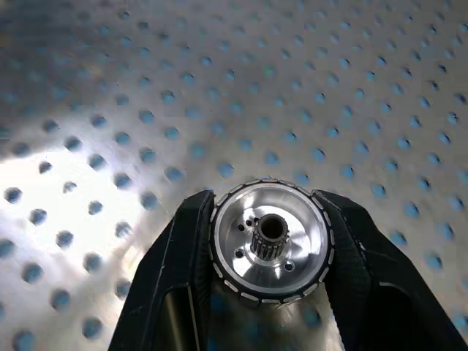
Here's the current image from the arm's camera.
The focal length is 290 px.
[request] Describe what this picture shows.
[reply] Two black gripper fingers hold a round metal part above a shiny metal surface dotted with rows of holes.
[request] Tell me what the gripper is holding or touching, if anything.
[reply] The gripper is holding a round silver metal part with a splined hub in its center.
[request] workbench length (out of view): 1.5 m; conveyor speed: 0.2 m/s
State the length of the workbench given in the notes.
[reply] 1.5 m
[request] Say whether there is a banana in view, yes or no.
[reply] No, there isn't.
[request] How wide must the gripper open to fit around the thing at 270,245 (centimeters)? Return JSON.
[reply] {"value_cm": 3.4}
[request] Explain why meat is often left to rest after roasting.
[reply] Resting lets the juices redistribute through the meat, so less is lost when it is carved.
